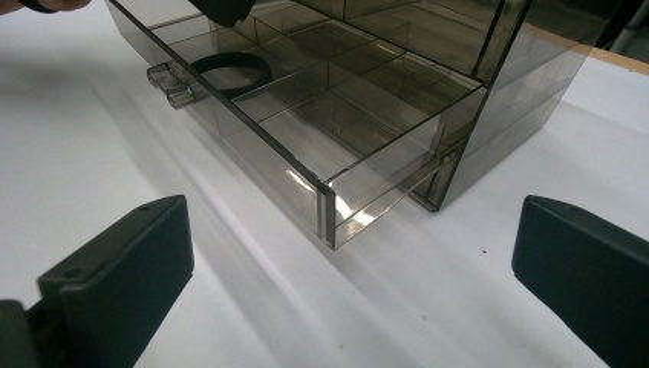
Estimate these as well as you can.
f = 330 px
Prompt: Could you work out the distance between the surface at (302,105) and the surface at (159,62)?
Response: approx. 8 cm

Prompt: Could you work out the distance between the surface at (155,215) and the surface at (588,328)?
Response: approx. 9 cm

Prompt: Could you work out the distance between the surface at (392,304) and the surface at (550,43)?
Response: approx. 12 cm

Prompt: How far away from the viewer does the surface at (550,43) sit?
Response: approx. 14 cm

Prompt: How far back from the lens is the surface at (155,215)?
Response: approx. 7 cm

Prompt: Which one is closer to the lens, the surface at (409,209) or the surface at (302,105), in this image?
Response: the surface at (409,209)

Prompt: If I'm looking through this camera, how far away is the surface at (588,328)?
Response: approx. 7 cm

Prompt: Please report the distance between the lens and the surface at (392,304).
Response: approx. 13 cm

